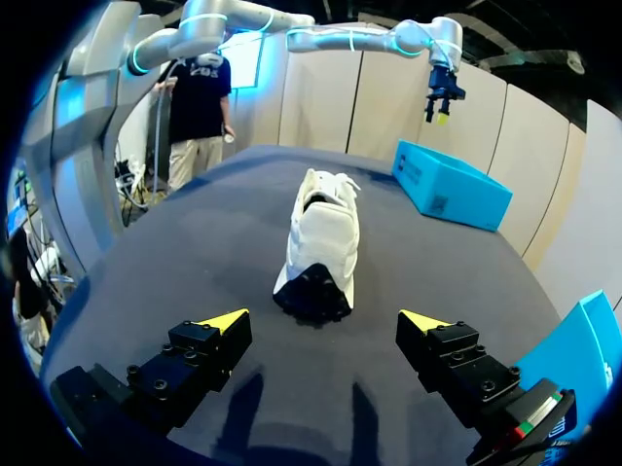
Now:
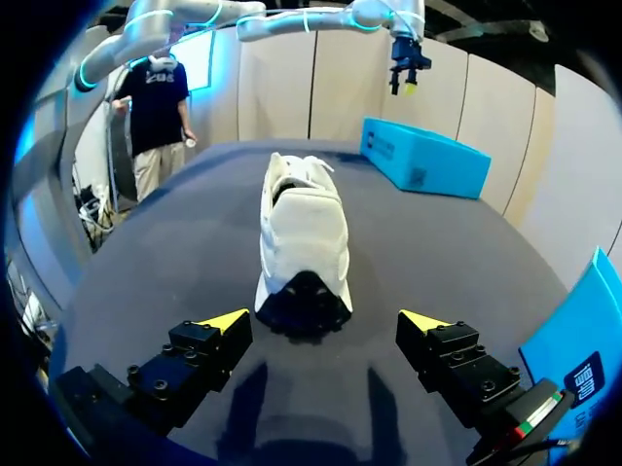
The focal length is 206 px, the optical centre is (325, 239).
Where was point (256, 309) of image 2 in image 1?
[274, 292]
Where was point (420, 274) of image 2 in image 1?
[422, 290]
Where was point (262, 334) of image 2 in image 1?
[275, 313]
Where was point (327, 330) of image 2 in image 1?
[328, 319]
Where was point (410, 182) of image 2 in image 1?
[431, 208]
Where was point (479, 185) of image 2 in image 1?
[498, 218]
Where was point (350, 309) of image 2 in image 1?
[351, 306]
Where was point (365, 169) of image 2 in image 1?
[393, 190]
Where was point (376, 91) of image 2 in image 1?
[414, 115]
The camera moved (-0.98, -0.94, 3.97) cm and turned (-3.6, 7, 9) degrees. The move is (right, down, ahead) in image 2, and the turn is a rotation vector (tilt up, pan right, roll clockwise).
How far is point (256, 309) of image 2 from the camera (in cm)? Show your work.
In image 1: (274, 292)
Lens distortion: too large to triangulate
Depth ≈ 17.6 cm
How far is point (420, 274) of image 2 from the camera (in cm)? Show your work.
In image 1: (422, 290)
Lens distortion: too large to triangulate
Depth ≈ 23.8 cm
